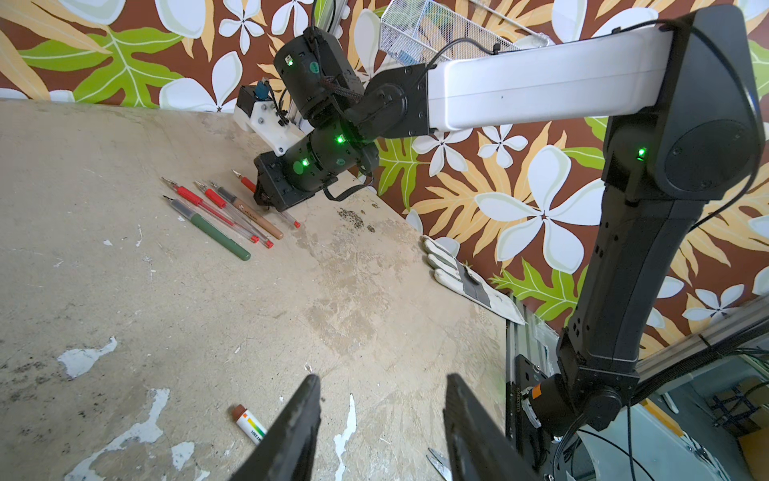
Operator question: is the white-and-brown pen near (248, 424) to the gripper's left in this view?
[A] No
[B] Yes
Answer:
B
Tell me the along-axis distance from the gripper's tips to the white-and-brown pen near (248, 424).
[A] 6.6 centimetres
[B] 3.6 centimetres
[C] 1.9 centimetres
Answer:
A
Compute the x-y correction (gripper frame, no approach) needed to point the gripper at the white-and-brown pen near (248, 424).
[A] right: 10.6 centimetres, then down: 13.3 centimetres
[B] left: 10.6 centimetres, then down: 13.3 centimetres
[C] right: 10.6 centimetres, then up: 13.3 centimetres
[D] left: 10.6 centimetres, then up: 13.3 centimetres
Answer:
B
